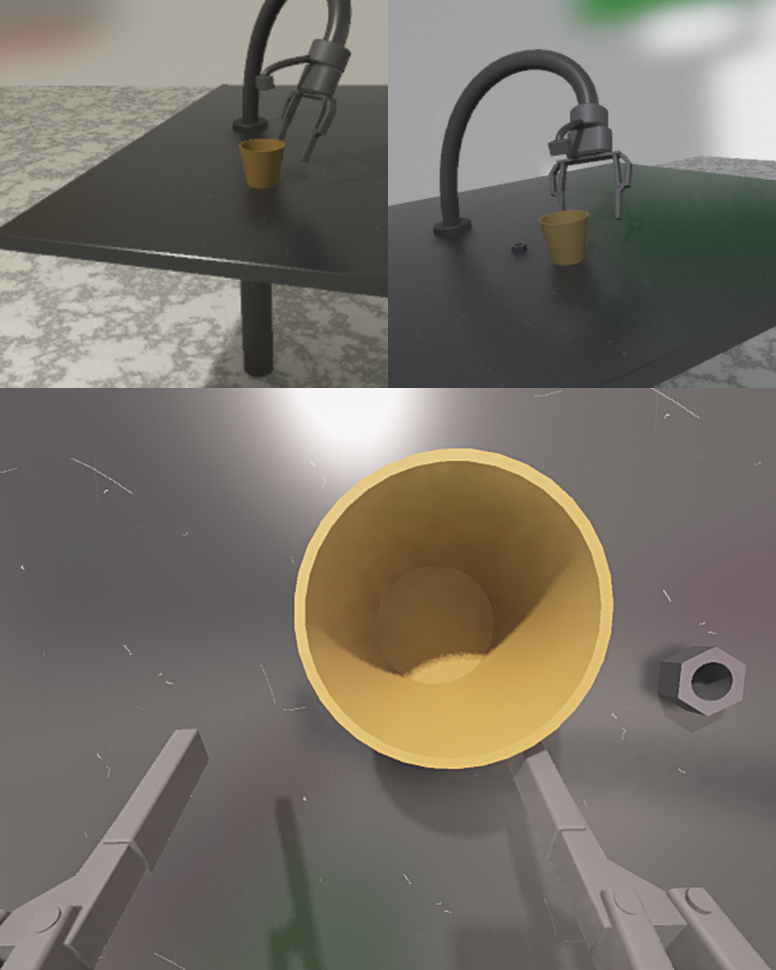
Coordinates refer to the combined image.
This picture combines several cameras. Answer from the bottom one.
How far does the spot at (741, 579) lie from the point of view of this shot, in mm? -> The depth is 167mm.
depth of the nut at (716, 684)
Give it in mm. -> 166mm, roughly.
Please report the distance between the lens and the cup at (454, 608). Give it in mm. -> Close to 172mm.
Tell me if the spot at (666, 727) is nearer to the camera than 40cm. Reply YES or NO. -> YES
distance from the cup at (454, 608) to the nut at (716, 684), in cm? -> Straight line: 12.0cm.
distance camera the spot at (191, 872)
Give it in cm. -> It's roughly 19.9cm from the lens.
